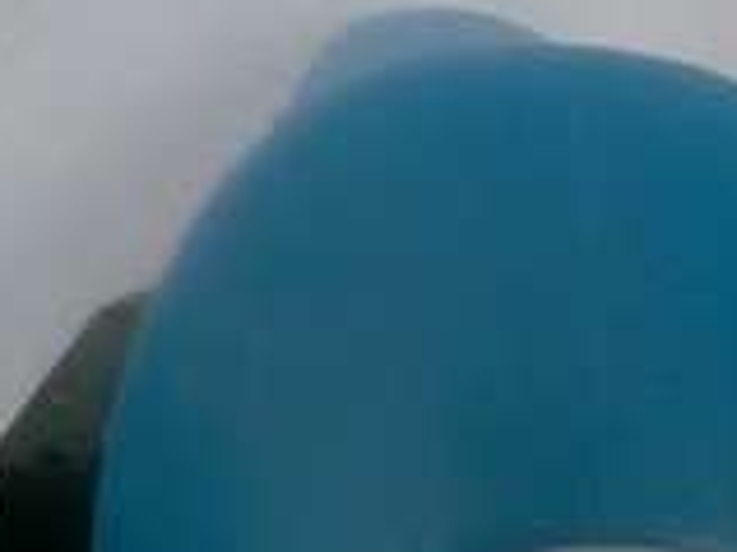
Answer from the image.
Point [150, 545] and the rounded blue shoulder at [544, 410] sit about 1.2 inches from each other.
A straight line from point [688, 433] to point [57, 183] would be 7.5 inches long.
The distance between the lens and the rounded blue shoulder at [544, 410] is 2.6 inches.
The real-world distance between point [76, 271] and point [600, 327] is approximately 7.4 inches.
